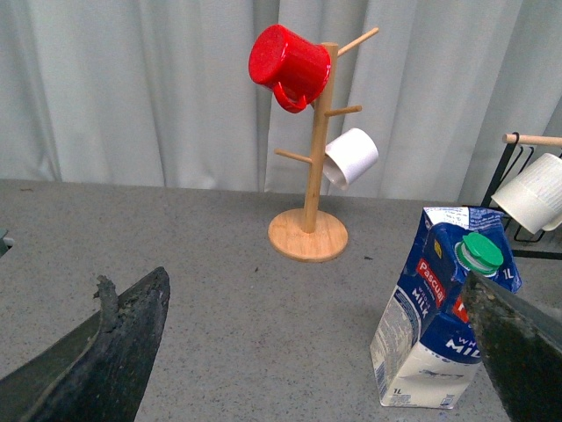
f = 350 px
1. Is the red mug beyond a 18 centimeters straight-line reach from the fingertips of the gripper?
yes
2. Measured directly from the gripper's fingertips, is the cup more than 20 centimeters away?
yes
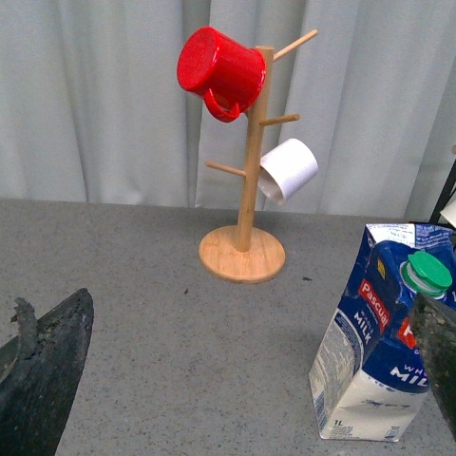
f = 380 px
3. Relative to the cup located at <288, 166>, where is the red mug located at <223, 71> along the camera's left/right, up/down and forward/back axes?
8.7 centimeters left, 7.1 centimeters up and 12.3 centimeters back
